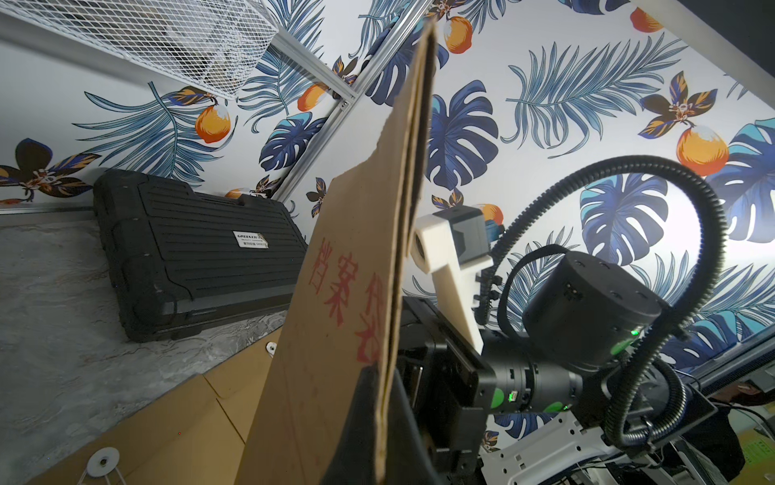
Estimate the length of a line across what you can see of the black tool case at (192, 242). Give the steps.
Real span ≈ 35.7 cm
Endpoints: (108, 262), (291, 220)
Apparent span = √((291 − 108)² + (262 − 220)²) = 188 px
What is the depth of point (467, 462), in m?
0.17
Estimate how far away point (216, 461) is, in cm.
34.6
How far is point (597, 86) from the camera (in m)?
0.62
